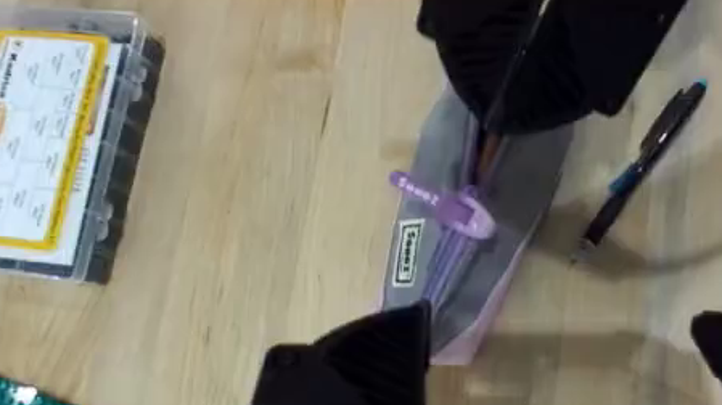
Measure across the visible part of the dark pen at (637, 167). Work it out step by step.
True size ≈ 14.4 cm
Endpoints: (572, 260), (700, 81)
Apparent size = √((700 - 572)² + (260 - 81)²) = 220 px
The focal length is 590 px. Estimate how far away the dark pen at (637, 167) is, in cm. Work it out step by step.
Depth = focal length × true size / apparent size = 590 × 14.4 / 220 = 38.6 cm
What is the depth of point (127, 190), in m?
0.431
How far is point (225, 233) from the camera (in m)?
0.417
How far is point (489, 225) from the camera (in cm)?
28.6
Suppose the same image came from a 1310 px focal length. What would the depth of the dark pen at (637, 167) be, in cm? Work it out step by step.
Depth = focal length × true size / apparent size = 1310 × 14.4 / 220 = 85.7 cm
